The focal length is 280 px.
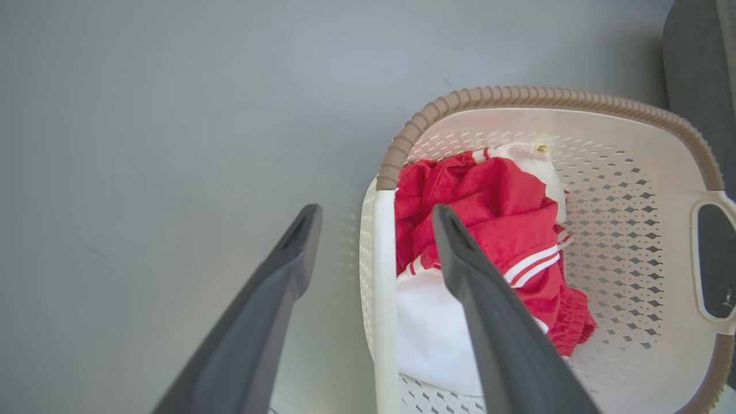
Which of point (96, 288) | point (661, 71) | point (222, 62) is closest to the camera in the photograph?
point (96, 288)

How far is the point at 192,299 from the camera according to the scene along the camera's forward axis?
0.770ft

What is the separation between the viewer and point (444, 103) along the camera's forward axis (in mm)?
147

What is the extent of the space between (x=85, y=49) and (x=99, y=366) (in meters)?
0.272

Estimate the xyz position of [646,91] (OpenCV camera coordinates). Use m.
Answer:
(0.366, -0.141, 0.346)

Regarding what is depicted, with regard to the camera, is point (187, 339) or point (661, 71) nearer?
point (187, 339)

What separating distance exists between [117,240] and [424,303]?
0.259 metres

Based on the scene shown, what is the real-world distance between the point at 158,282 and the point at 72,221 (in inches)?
3.36

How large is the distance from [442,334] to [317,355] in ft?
0.386

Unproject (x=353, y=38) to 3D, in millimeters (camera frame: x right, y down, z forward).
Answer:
(-15, -173, 300)

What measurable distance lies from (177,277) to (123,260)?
4.5cm

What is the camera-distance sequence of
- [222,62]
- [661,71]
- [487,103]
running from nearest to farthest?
[487,103], [222,62], [661,71]

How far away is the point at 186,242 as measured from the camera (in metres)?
0.238

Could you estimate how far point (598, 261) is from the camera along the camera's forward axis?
0.838ft

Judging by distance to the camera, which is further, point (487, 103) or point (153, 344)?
point (153, 344)

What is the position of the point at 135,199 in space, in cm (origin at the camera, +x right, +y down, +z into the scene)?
(-19.8, 0.2, 23.0)

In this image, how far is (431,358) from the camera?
22.1 centimetres

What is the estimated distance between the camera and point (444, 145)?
22.1 cm

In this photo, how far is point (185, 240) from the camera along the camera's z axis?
0.780 ft

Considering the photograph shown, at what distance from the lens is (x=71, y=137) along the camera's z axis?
22.2 cm

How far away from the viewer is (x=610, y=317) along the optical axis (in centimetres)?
23.9

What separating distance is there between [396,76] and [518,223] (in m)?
0.203

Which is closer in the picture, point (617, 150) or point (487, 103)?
point (487, 103)
